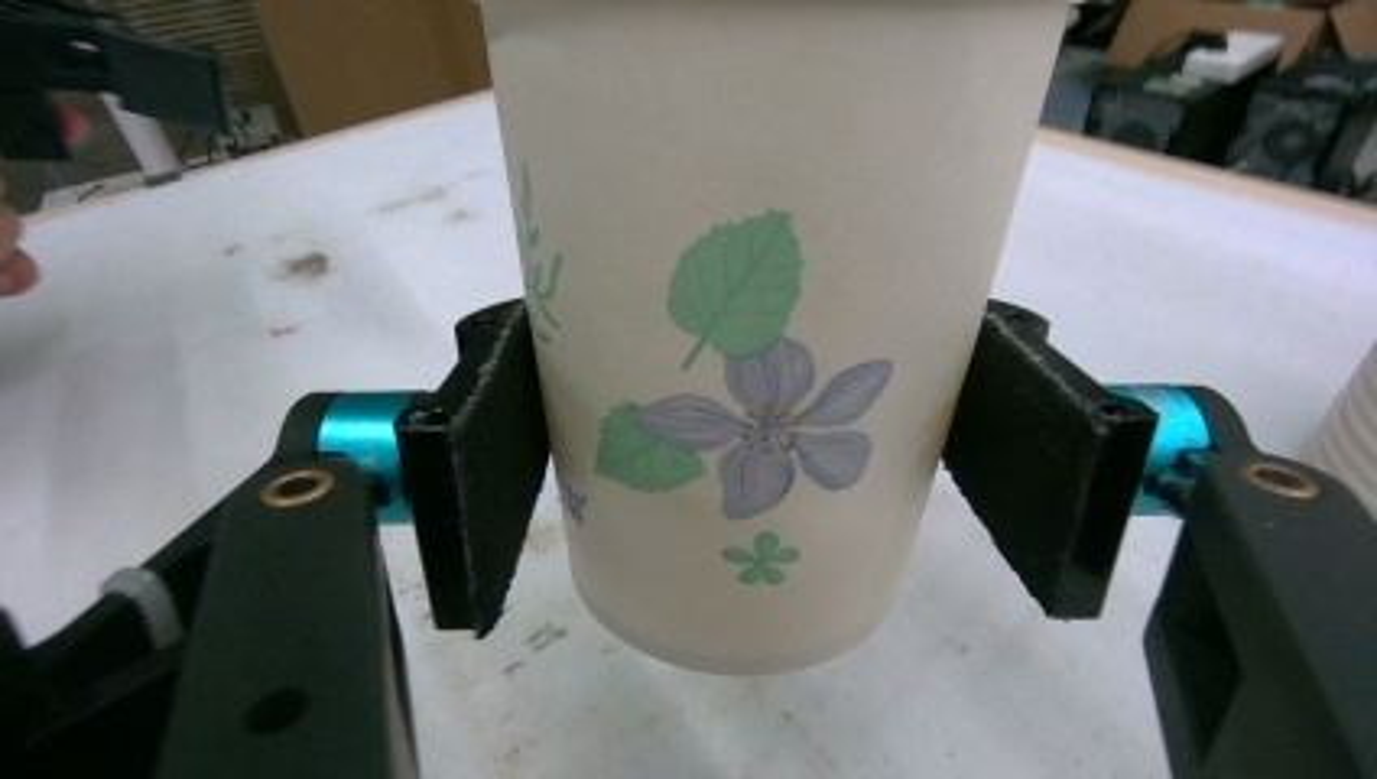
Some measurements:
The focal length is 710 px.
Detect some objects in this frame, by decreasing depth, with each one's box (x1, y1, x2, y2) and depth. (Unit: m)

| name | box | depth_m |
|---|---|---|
| cardboard box | [253, 0, 490, 136] | 1.576 |
| black electronic device | [1224, 55, 1377, 192] | 1.254 |
| black electronic device | [1085, 55, 1267, 166] | 1.240 |
| black electronic device | [0, 0, 227, 159] | 0.202 |

